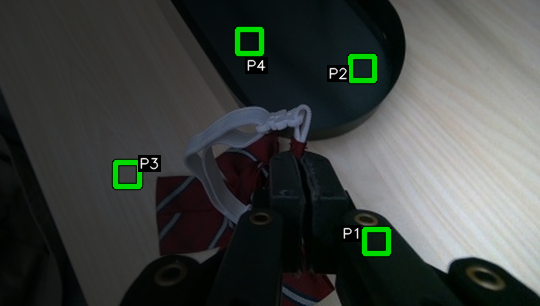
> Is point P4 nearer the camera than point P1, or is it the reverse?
Should be point P1.
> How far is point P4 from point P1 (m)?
About 0.244 m, straight-line.
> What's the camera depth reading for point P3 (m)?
Point P3 sits about 0.242 m away.
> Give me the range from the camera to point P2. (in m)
0.252 m, roughly.
